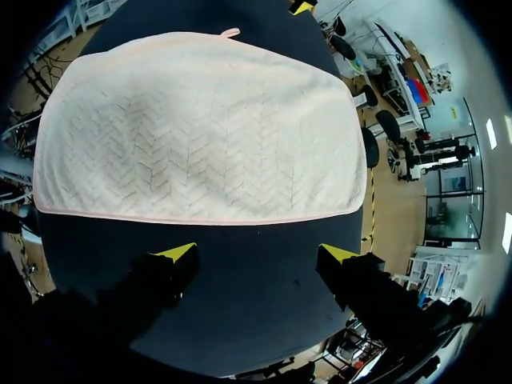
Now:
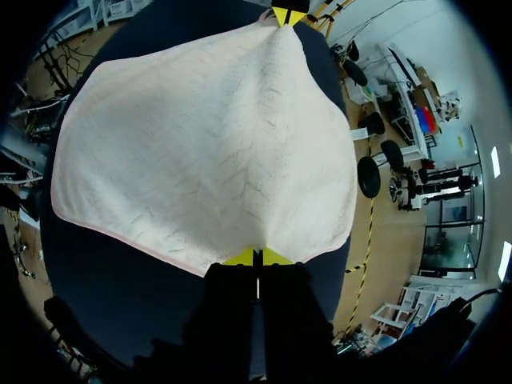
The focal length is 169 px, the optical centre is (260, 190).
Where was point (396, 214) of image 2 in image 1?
[396, 184]
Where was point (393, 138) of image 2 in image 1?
[387, 109]
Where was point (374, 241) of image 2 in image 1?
[378, 212]
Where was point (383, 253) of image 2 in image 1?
[387, 224]
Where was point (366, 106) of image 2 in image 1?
[356, 79]
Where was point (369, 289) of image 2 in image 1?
hidden
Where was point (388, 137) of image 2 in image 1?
[382, 108]
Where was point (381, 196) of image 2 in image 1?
[380, 167]
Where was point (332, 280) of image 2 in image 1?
[349, 245]
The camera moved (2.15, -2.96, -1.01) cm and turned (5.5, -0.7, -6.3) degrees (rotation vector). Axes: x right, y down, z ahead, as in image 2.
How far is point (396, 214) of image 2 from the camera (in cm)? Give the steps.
In image 1: (396, 184)
Lens distortion: too large to triangulate
Estimated depth: about 184.8 cm
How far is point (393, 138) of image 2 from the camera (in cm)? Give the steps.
In image 1: (387, 109)
Lens distortion: too large to triangulate
Estimated depth: about 202.1 cm
